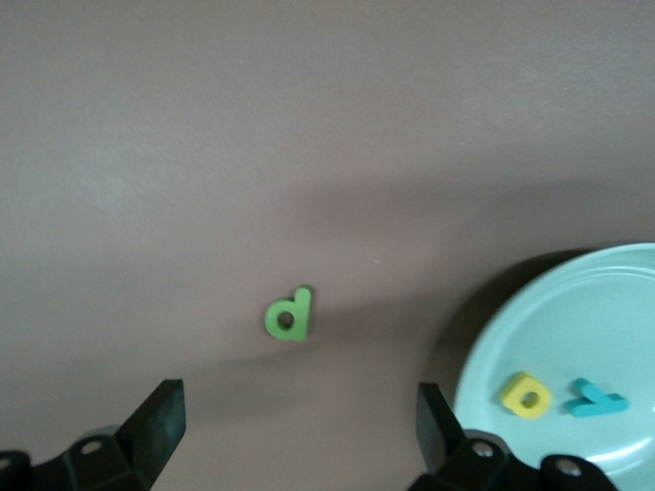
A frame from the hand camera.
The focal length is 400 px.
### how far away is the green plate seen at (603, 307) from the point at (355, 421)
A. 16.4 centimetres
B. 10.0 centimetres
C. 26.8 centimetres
A

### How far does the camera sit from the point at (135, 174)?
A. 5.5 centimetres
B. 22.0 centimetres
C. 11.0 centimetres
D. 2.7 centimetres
B

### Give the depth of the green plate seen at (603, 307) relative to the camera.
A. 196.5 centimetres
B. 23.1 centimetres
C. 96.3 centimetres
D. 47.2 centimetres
B

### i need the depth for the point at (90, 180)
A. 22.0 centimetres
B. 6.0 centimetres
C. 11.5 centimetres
A

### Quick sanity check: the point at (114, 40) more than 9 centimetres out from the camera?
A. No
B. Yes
B

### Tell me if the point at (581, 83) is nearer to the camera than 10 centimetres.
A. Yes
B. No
B

